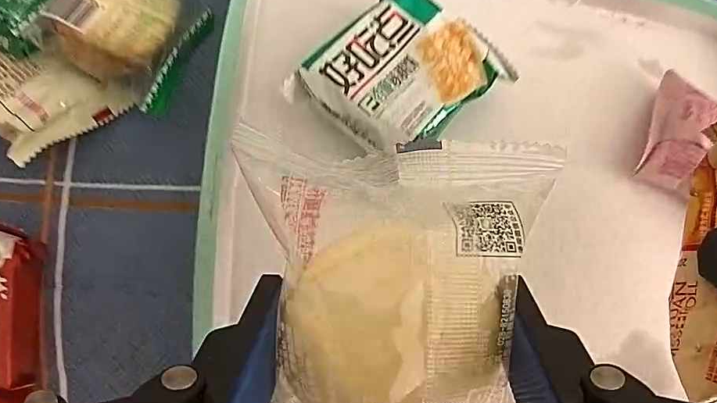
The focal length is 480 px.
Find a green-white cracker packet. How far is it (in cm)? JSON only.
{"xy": [401, 71], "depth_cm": 17.7}
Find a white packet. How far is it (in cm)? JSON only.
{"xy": [21, 95], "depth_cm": 15.1}
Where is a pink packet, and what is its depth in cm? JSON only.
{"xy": [675, 129], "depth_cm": 19.4}
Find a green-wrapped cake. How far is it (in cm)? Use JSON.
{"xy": [109, 17], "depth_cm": 15.6}
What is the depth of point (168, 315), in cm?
16.6
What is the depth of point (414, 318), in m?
0.10
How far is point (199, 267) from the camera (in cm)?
14.7
